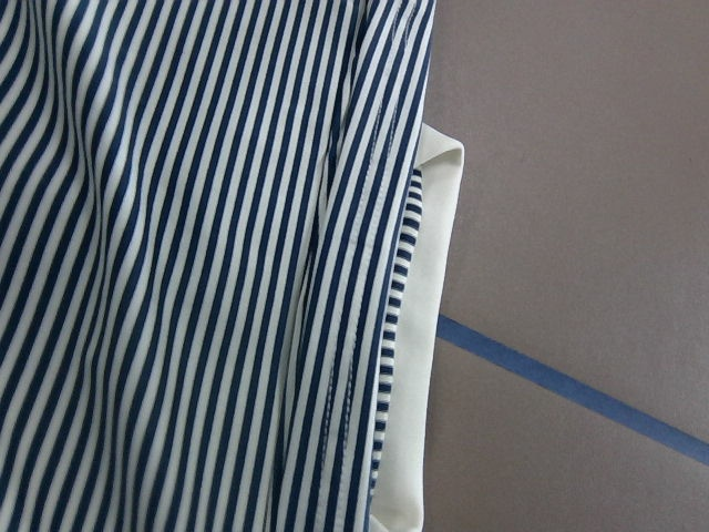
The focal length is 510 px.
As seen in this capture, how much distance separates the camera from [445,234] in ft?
0.710

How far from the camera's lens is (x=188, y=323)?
0.174 meters

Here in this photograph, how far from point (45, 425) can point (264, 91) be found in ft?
0.465

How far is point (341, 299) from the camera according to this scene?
185 mm

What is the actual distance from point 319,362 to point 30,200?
11.1 centimetres

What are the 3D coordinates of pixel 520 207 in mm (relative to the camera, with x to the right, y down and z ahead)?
(80, -27, 249)

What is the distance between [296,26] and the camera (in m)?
0.221

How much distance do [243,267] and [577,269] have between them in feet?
0.536

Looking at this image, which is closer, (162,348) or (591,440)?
(162,348)

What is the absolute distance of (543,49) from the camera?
0.929 feet

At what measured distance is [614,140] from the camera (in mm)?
284

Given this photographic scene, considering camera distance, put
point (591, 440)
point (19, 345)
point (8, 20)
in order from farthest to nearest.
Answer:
point (591, 440)
point (8, 20)
point (19, 345)

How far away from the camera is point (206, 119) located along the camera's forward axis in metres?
0.196

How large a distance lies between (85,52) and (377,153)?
0.111 meters

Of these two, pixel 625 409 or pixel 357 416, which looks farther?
pixel 625 409

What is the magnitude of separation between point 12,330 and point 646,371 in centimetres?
26.6

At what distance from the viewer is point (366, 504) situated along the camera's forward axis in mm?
172

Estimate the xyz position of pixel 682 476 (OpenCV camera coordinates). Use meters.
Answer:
(0.154, 0.100, 0.240)

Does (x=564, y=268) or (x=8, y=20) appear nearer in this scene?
(x=8, y=20)

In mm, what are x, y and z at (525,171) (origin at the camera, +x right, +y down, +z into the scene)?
(85, -47, 256)

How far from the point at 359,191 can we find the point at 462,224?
60 mm

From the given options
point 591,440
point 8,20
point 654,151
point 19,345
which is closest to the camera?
point 19,345

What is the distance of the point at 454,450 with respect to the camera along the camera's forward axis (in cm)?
20.5
